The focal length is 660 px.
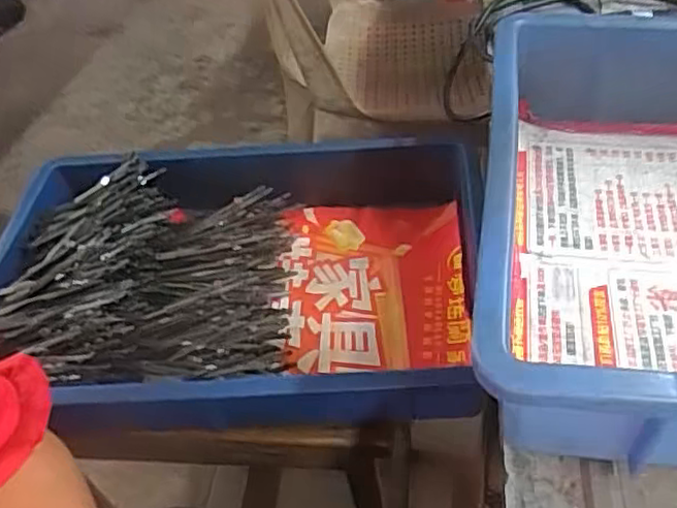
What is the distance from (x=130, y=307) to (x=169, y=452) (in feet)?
0.421

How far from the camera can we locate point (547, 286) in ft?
1.174

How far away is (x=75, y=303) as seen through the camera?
54.7cm

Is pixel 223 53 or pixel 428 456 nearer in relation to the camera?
pixel 428 456

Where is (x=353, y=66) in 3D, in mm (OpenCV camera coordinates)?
(26, -317, 1121)

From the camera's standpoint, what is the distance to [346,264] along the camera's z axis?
0.632 meters

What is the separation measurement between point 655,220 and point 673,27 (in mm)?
132

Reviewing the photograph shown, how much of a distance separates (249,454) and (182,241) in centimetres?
22.1

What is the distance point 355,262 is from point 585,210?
27.4cm

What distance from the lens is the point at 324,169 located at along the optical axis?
67.8 cm

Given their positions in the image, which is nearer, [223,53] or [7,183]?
[7,183]

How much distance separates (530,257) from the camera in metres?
0.371

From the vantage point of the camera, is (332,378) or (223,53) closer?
(332,378)

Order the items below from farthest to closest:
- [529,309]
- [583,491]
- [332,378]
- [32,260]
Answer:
[32,260] → [332,378] → [529,309] → [583,491]

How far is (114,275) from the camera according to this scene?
57.1cm

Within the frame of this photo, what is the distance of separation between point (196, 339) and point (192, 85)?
1503 mm

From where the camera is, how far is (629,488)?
279mm

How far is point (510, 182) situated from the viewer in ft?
0.976

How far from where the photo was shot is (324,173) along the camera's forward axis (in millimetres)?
680

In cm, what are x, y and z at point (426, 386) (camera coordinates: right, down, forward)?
(6.0, 9.0, 44.5)

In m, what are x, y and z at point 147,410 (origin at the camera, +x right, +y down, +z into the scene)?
(-0.139, 0.114, 0.494)

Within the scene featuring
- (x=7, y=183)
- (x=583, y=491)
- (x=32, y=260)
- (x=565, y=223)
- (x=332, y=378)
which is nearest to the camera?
(x=583, y=491)

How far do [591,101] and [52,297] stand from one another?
45.9 centimetres
